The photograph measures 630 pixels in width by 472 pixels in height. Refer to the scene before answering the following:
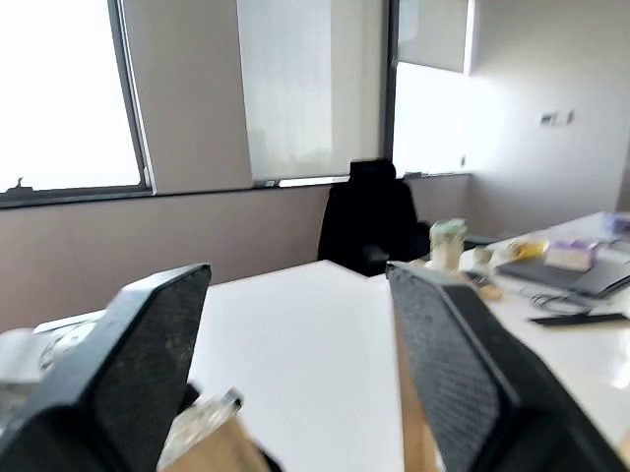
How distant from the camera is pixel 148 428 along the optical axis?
0.219 ft

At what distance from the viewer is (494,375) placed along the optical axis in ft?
0.177

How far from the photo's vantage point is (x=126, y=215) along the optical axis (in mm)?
1168

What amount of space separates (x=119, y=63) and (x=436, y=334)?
60.27 inches

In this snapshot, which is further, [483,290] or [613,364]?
[483,290]

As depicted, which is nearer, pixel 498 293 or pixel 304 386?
pixel 304 386

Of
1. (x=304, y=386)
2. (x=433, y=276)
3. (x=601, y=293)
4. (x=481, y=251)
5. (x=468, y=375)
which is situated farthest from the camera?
(x=481, y=251)

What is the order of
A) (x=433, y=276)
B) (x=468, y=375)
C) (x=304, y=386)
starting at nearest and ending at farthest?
(x=468, y=375) → (x=433, y=276) → (x=304, y=386)

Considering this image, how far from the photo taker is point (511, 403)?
0.049 meters

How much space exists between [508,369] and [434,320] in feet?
0.067

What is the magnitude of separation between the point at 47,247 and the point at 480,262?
1.448m

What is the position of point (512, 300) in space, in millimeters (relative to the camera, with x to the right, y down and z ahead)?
(459, 106, 679)

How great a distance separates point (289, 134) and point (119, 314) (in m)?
1.661

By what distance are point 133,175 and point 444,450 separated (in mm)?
1461

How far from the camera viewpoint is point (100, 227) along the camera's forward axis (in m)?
1.132

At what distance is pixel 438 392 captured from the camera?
71 mm

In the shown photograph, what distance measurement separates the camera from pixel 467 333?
62mm

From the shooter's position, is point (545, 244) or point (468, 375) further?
point (545, 244)

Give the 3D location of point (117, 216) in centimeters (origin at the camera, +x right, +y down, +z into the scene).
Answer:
(-73.7, -14.1, 115.2)

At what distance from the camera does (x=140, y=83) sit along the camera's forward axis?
1.122 metres

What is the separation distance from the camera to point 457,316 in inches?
2.60

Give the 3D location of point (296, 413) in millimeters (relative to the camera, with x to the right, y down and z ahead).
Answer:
(-18, 217, 405)

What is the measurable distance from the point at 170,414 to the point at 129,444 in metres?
0.016
